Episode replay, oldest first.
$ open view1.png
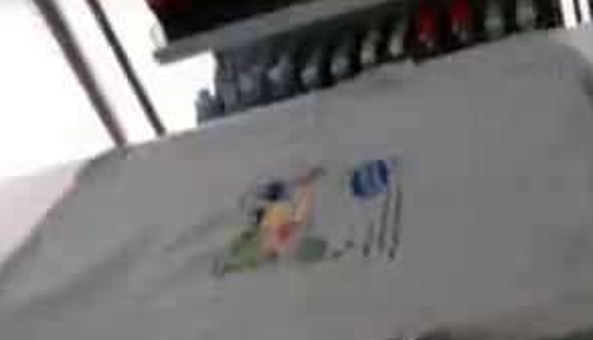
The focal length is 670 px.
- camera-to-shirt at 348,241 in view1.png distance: 18.5 inches
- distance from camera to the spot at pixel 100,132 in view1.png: 102.8 inches
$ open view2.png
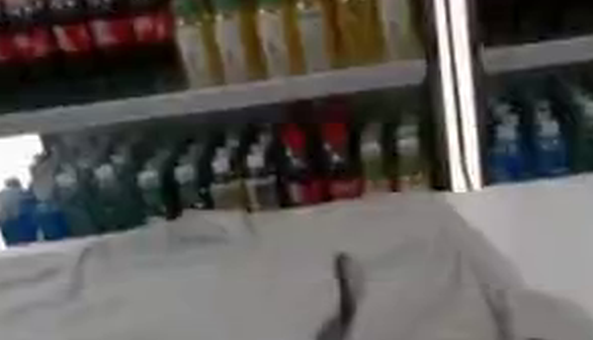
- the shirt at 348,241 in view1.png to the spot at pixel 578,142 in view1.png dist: 7.1 inches
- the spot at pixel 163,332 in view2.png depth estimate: 14.5 inches
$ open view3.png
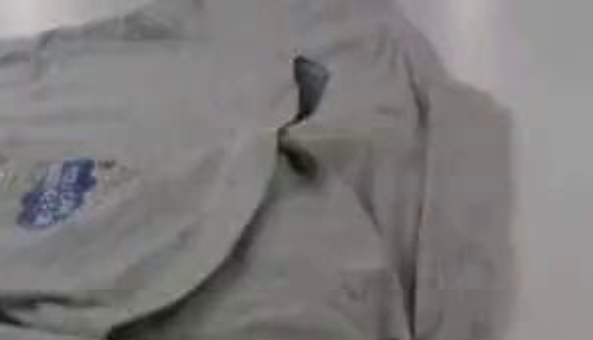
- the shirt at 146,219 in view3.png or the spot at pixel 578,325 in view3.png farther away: The shirt at 146,219 in view3.png
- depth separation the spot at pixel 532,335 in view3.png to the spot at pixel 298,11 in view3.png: 10.7 inches
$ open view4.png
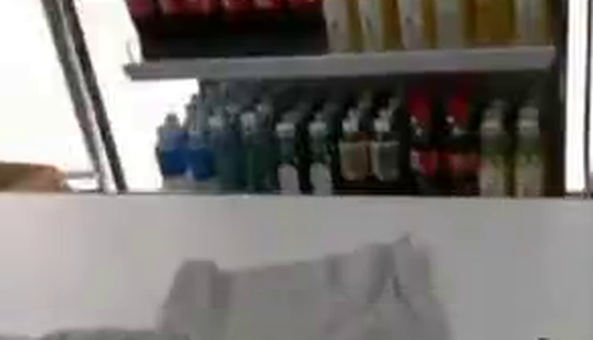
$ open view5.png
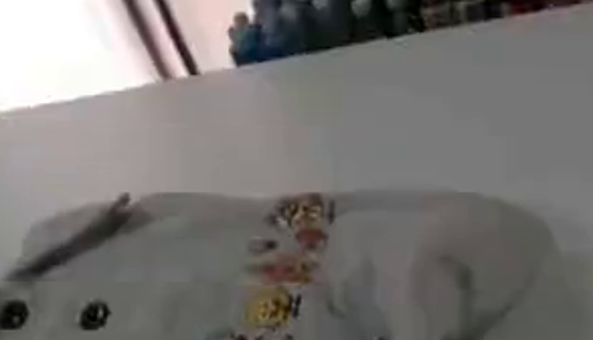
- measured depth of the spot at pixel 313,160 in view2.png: 49.7 inches
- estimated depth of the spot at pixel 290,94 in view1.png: 63.2 inches
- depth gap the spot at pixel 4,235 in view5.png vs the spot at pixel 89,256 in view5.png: 4.2 inches
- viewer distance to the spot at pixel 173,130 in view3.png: 15.3 inches
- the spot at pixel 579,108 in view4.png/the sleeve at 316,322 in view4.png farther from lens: The spot at pixel 579,108 in view4.png
